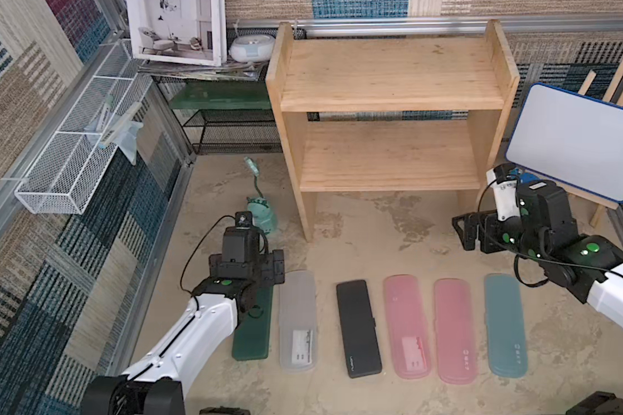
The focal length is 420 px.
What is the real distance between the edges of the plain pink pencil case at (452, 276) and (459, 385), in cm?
23.0
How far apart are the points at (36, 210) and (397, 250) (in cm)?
70.1
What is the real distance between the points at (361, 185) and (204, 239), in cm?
32.5
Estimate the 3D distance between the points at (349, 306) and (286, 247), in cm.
22.5
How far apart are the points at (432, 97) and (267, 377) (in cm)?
63.3
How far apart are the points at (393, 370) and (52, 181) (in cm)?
70.4
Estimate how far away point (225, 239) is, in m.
0.684
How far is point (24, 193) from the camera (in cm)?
64.8
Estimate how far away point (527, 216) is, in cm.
61.0
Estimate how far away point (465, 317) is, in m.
0.919
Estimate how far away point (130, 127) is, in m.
0.798
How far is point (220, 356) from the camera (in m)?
0.844
